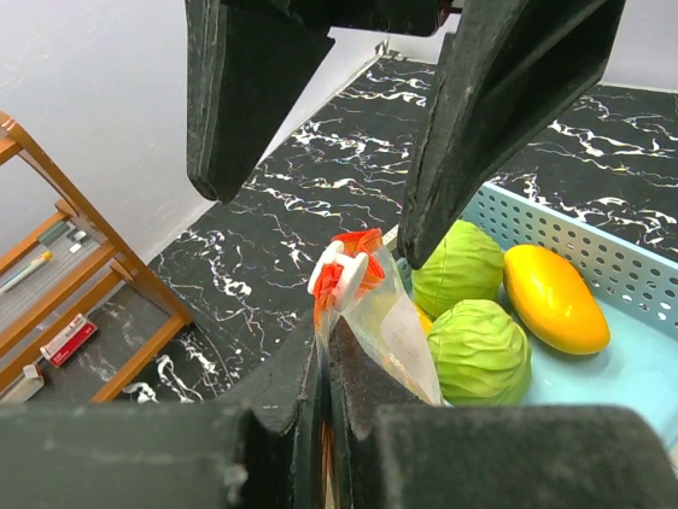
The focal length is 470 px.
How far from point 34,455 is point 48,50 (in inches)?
26.52

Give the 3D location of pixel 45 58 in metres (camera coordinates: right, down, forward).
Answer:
(-0.352, -0.235, 0.560)

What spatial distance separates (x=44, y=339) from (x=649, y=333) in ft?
2.311

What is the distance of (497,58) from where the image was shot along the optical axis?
0.090 meters

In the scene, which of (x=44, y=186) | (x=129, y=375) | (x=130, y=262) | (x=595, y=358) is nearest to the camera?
(x=595, y=358)

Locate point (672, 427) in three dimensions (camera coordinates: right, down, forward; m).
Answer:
(0.262, 0.136, 0.368)

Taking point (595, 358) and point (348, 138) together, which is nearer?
point (595, 358)

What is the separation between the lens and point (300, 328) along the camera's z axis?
0.419 ft

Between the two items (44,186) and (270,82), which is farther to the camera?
(44,186)

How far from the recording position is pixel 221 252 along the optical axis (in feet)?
2.207

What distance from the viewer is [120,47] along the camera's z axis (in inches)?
24.20

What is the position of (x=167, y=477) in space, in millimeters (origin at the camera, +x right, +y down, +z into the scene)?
(-11, 14, 30)

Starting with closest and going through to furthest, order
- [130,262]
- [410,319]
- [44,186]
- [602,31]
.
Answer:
1. [602,31]
2. [410,319]
3. [130,262]
4. [44,186]

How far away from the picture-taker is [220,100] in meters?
0.120

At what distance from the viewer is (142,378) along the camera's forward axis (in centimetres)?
56.1

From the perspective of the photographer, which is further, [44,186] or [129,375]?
[44,186]

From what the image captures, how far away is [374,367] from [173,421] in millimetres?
69

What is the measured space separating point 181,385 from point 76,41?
0.439m

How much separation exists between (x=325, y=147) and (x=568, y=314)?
483mm

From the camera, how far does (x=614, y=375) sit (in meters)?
0.406

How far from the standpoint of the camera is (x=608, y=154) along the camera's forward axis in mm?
583

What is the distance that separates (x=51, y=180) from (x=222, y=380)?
0.267 m

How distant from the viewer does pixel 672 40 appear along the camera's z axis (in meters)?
0.627
